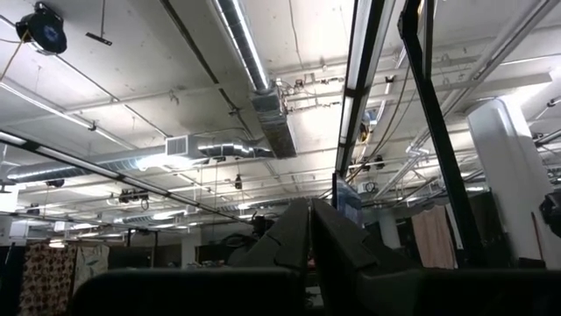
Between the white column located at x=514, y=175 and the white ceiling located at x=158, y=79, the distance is 12.7 ft.
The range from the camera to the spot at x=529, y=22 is 7.0 ft.
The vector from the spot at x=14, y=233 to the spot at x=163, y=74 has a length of 14.9 ft.
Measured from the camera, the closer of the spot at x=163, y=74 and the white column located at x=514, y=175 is the spot at x=163, y=74.
